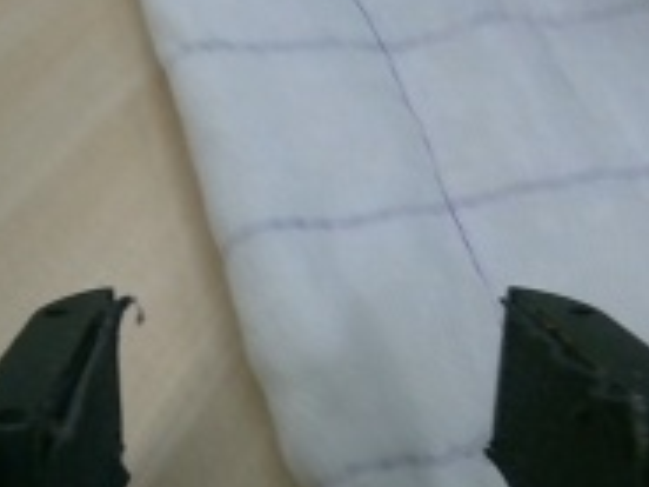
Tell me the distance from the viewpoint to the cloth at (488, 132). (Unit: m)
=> roughly 0.183 metres
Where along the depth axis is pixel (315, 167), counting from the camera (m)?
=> roughly 0.165 metres
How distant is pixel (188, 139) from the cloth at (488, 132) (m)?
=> roughly 0.070 metres
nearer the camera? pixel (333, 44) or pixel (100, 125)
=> pixel (100, 125)
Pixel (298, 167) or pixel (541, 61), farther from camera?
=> pixel (541, 61)
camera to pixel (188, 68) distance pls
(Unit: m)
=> roughly 0.170 metres
